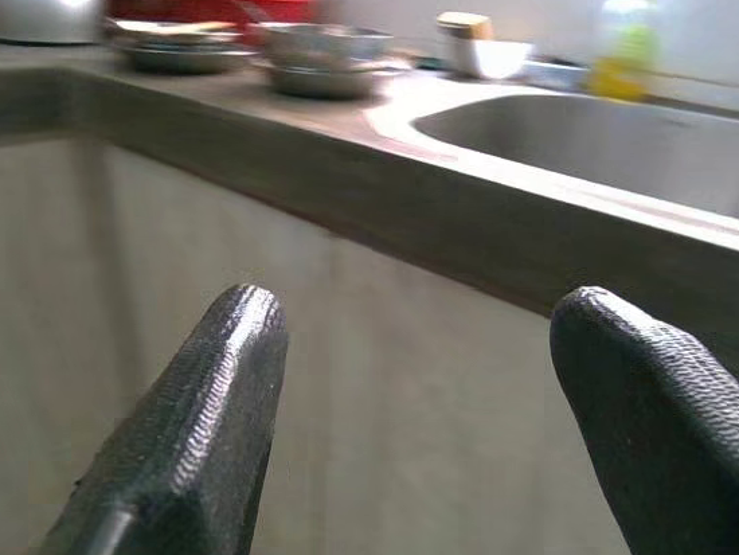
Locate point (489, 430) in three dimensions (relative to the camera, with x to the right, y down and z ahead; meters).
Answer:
(0.103, 0.131, 0.472)

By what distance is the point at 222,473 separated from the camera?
0.209 ft

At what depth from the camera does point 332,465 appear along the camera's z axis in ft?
2.147

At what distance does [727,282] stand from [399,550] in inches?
18.95

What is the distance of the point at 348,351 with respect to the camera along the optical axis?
1.815 feet

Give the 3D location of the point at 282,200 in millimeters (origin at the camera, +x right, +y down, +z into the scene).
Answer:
(-81, -72, 510)

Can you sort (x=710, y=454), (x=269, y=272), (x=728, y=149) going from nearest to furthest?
(x=710, y=454) → (x=269, y=272) → (x=728, y=149)

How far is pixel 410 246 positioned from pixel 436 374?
0.412 feet

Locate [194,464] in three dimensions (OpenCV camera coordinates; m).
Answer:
(-0.018, 0.020, 0.058)

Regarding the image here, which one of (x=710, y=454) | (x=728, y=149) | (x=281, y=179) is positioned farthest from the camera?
(x=728, y=149)

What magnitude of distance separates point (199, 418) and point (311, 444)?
63.3cm

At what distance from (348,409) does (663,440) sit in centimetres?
53.9

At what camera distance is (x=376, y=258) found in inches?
18.87

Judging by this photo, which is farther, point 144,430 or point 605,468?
point 605,468

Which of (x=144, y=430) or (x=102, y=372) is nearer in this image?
(x=144, y=430)

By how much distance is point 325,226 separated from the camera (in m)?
0.500

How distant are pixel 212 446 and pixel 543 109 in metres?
0.792

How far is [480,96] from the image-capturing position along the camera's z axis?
2.273 feet

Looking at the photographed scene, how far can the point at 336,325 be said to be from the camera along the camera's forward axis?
1.807ft

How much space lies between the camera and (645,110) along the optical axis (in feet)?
2.432

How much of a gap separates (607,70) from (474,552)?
63.4 centimetres

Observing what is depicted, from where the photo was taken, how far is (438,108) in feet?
1.984

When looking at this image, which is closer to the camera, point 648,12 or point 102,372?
point 648,12
